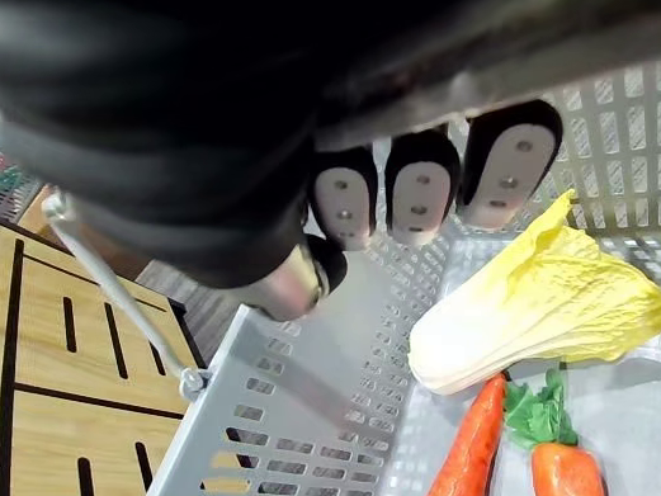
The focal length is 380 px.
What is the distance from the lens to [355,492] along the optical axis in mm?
273

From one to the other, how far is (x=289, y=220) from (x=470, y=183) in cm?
4.6

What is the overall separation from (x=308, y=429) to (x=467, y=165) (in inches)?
8.38

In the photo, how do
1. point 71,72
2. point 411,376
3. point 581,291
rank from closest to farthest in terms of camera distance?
point 71,72
point 581,291
point 411,376

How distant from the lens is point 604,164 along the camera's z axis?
23.0 cm

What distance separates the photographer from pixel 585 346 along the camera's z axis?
243mm

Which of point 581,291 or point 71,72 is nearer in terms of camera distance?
point 71,72

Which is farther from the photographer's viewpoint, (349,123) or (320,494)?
(320,494)

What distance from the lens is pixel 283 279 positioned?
0.090m

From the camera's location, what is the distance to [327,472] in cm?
25.0

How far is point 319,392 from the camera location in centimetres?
25.5

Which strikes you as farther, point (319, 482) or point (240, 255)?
point (319, 482)

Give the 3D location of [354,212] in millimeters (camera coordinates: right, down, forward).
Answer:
(6, -9, 95)

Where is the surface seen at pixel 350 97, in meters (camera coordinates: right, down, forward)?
(0.003, -0.025, 0.064)

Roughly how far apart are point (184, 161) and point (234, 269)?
0.089ft

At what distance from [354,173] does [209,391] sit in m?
0.157

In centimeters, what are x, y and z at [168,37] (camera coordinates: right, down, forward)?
(-1.9, -2.5, 4.7)

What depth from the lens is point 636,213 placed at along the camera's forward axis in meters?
0.252

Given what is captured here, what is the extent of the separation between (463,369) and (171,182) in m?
0.258

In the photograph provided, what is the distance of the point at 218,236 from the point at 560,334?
0.249 m

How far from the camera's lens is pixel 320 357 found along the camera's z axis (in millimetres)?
257

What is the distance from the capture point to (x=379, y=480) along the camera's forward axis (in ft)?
0.962

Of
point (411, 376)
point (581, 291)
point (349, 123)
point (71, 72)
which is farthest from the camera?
point (411, 376)
